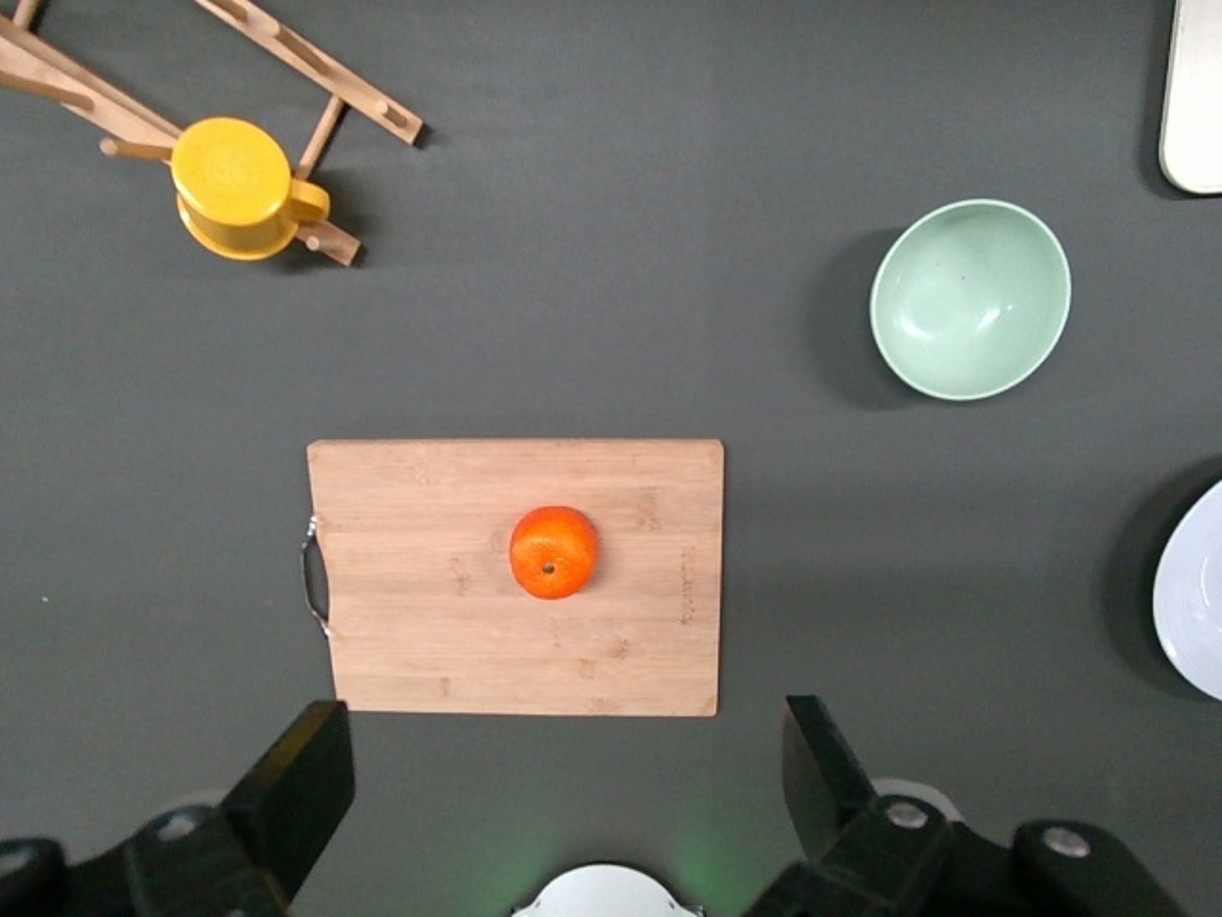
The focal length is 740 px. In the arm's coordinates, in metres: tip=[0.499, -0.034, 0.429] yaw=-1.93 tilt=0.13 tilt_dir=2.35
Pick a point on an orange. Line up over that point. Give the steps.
Orange: pixel (554, 543)
Where the gripper would land: (633, 435)
Offset right in the picture: about -0.056 m
Offset up in the picture: about -0.071 m
Picture right, in the arm's axes = (cos(yaw), sin(yaw)) = (cos(-1.93), sin(-1.93)) = (-0.352, -0.936)
Picture up, in the arm's axes = (-sin(yaw), cos(yaw)) = (0.936, -0.352)
Move = offset right * picture right + offset up * picture up = -0.056 * (-0.352, -0.936) + (-0.071) * (0.936, -0.352) = (-0.047, 0.077) m
Target = tip + move = (0.499, -0.034) + (-0.047, 0.077) = (0.452, 0.043) m
Length of the move = sqrt((-0.047)^2 + 0.077^2) = 0.090 m
Lined up already (within 0.02 m)? 0.090 >= 0.02, so no
